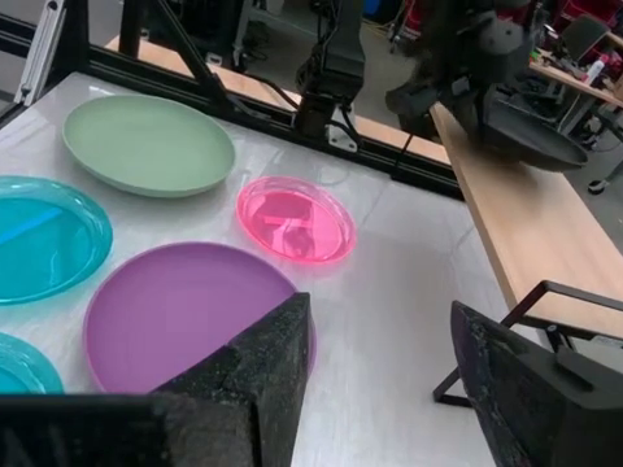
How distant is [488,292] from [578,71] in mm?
3042

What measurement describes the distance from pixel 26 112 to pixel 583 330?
633 mm

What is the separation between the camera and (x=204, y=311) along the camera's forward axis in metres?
0.40

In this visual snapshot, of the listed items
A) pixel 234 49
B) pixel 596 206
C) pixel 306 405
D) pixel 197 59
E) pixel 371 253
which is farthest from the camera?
pixel 596 206

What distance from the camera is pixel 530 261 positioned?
380 mm

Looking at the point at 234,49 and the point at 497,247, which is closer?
the point at 497,247

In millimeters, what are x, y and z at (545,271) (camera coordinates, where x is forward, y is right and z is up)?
(375, 216, -35)

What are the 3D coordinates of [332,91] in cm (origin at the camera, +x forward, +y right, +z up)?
(62.1, 3.2, 20.9)

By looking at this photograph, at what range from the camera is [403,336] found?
0.46 meters

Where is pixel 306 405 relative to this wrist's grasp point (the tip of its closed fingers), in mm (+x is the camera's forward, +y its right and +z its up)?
(259, -20, -131)

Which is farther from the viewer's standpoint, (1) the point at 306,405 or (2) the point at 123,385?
(1) the point at 306,405

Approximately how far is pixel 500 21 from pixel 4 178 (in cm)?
49.3

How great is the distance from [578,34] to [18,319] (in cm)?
396.7

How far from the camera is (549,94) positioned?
329.9 cm

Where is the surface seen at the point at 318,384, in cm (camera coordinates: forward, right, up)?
(38.5, 0.7, -13.9)

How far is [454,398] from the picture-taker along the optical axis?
41.4cm

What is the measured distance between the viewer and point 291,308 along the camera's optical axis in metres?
0.10

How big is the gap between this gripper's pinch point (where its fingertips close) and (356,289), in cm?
38.1

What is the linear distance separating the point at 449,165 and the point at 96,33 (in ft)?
2.07

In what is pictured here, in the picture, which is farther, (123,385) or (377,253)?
(377,253)

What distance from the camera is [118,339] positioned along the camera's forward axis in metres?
0.35

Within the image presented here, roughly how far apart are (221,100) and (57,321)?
1.304ft

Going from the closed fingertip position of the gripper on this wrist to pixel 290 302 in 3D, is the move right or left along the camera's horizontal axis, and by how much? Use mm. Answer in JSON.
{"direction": "left", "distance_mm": 21}

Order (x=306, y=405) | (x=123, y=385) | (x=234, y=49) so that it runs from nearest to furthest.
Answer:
(x=123, y=385), (x=306, y=405), (x=234, y=49)

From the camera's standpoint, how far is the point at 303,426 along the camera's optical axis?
1.159 ft

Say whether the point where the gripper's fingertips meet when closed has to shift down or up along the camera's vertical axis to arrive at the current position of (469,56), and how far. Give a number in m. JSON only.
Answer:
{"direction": "up", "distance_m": 0.197}

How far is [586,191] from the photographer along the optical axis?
3.06m
